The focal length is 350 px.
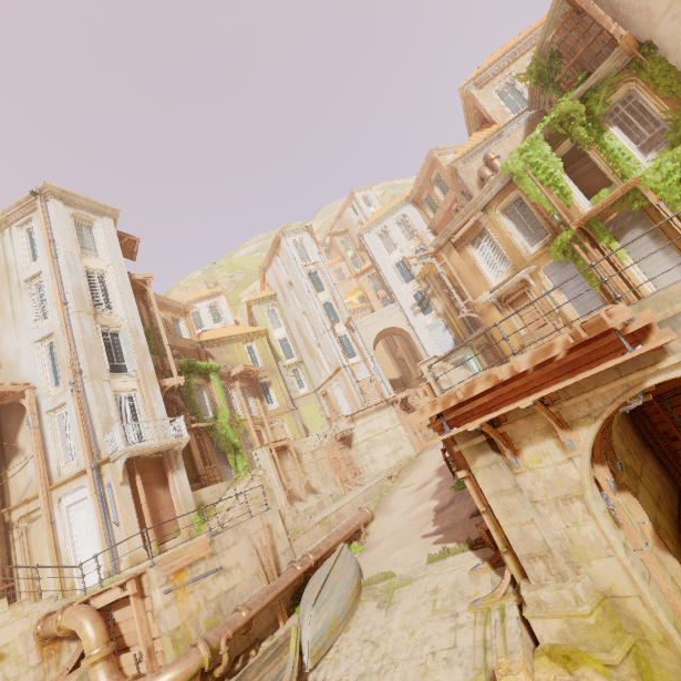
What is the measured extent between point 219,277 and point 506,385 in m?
64.2

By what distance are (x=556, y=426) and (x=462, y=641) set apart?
4.95 m

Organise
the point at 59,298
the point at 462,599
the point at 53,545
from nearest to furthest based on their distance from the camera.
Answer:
1. the point at 462,599
2. the point at 53,545
3. the point at 59,298

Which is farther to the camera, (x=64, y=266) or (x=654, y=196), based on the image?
(x=64, y=266)

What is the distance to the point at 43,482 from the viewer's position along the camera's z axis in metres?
15.4

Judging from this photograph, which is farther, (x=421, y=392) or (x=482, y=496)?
(x=421, y=392)

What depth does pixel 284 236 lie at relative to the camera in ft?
123

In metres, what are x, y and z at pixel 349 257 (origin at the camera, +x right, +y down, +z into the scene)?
(1.57, -14.63, 62.67)

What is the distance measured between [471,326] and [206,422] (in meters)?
23.2

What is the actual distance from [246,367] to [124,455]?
49.4ft

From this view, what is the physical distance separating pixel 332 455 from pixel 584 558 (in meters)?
20.0

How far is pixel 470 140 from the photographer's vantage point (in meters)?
22.6

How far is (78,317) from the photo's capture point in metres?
17.7

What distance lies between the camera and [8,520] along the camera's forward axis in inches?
610

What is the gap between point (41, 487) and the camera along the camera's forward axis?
15269 millimetres

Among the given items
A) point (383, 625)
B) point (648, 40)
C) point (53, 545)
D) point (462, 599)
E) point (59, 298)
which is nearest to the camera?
point (462, 599)

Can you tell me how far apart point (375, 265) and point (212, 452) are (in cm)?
2397

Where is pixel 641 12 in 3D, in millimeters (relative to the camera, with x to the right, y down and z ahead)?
(10871, -11826, 12938)

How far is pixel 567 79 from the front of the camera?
649 inches

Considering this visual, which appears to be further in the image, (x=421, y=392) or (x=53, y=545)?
(x=53, y=545)

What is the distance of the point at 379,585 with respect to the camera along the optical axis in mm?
11174

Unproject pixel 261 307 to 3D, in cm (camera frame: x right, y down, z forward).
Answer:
(-884, -373, 3987)

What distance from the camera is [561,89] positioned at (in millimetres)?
17041
